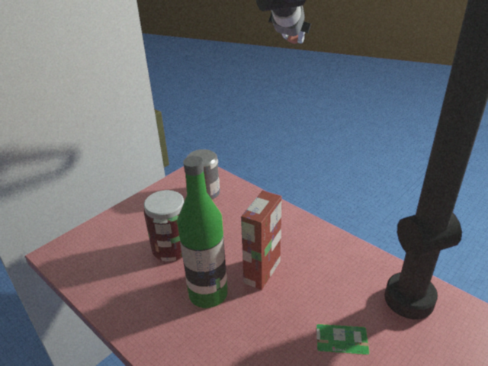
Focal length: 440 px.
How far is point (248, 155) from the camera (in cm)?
266.3
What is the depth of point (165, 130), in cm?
295.9
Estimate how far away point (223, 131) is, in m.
2.918
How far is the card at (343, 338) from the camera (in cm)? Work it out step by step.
Real span ≈ 8.5 cm
Edge pixels: (317, 337), (367, 340)
Span in pixels = sqrt((367 - 317)^2 + (340 - 337)^2) = 50 px
Depth = focal length * real span / span in pixels = 440 * 8.5 / 50 = 74.8 cm
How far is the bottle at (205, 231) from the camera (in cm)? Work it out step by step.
Real span ≈ 7.2 cm
Edge pixels: (179, 233), (222, 230)
Span in pixels = sqrt((222 - 179)^2 + (233 - 230)^2) = 43 px
Depth = focal length * real span / span in pixels = 440 * 7.2 / 43 = 73.7 cm
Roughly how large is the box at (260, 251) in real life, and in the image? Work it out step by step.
Real span ≈ 19.0 cm
Edge pixels: (259, 288), (262, 190)
Span in pixels = sqrt((262 - 259)^2 + (288 - 190)^2) = 98 px
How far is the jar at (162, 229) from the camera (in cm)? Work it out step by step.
Real span ≈ 14.4 cm
Edge pixels: (162, 260), (164, 190)
Span in pixels = sqrt((164 - 162)^2 + (260 - 190)^2) = 70 px
Depth = focal length * real span / span in pixels = 440 * 14.4 / 70 = 90.5 cm
